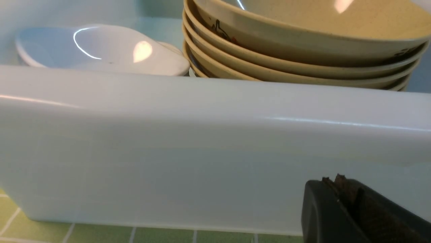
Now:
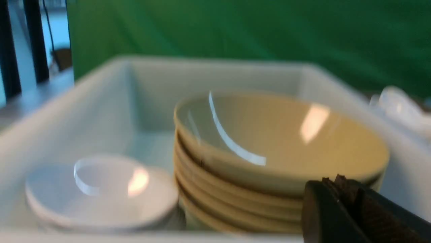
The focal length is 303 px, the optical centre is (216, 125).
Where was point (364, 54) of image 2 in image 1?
out of view
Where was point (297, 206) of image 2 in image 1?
[325, 73]
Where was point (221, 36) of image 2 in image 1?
out of view
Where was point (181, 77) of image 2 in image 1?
out of view
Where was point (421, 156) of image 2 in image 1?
out of view
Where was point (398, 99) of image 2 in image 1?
out of view
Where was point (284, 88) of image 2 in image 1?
out of view
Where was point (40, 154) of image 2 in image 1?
[29, 12]
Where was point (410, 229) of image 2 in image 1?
on the gripper
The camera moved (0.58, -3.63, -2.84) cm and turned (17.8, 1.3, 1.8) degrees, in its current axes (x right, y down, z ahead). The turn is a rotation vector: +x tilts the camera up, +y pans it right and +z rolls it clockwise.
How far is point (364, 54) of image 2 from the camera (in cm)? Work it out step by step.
In image 1: out of view, so can't triangulate
Depth ≈ 66.2 cm
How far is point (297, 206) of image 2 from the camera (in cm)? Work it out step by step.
In image 1: (325, 73)
Lens distortion: small
Without the rotation = (325, 73) rotated by (-17.8, -1.3, -1.8) degrees = (316, 165)
Disparity in y = 165 − 206 = -41 px
Pixels from centre = 165 − 125 = 40 px
Depth = (focal length × move down − pixels from centre × move ahead) / disparity = (303 × (-3.63) − 40 × (-2.84)) / (-41) = (-1099.89 − (-113.6)) / (-41) = -986.29 / (-41) = 24.1 cm
